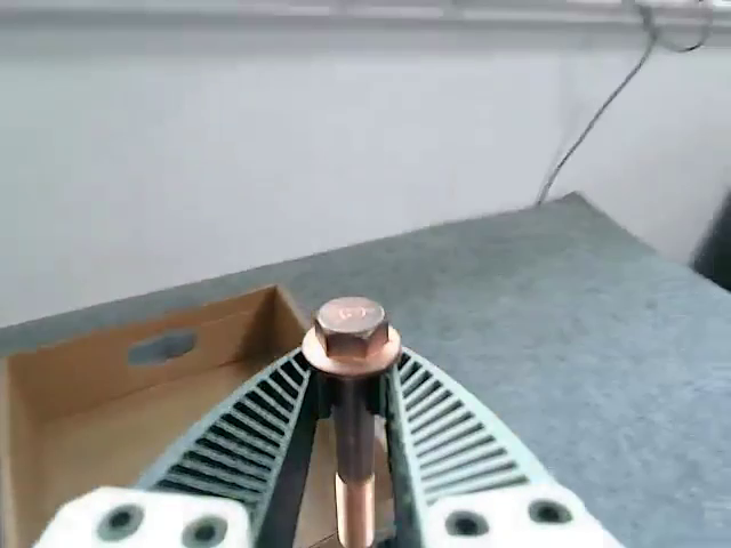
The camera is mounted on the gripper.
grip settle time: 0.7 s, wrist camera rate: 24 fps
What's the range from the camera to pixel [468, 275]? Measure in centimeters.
56.2cm.
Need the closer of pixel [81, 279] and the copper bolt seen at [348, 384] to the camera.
Closer: the copper bolt seen at [348, 384]
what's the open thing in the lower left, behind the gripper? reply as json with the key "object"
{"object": "box"}
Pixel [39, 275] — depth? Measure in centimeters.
It's 41.9cm away.
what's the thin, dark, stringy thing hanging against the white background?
a cable
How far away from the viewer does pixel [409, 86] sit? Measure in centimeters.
Depth: 50.2cm.
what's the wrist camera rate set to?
24 fps
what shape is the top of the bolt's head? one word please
hexagonal
